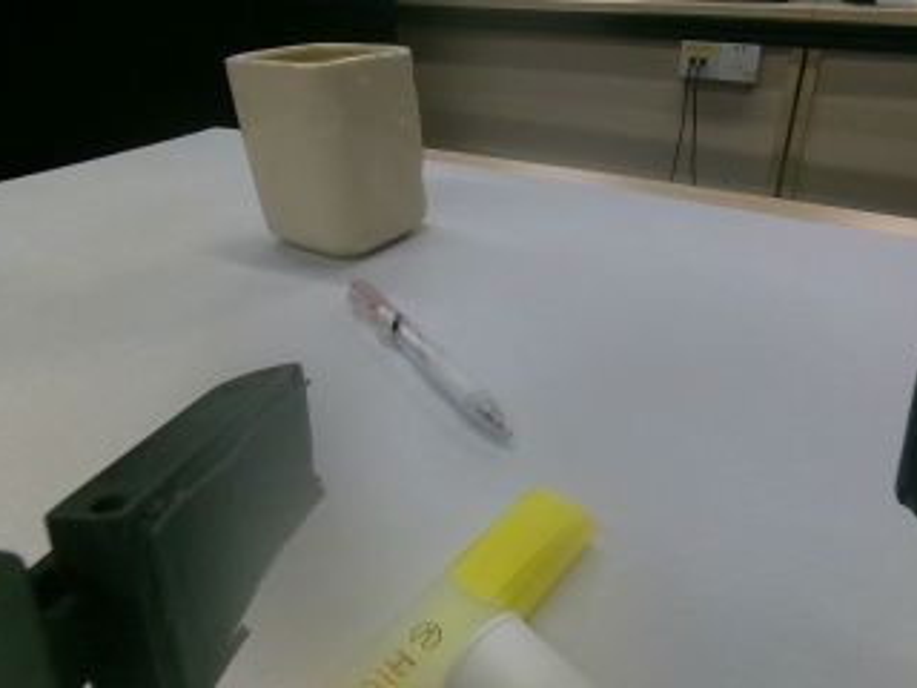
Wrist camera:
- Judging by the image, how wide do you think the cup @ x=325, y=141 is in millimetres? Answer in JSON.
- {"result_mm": 95}
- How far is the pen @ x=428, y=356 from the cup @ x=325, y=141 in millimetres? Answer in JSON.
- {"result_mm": 144}
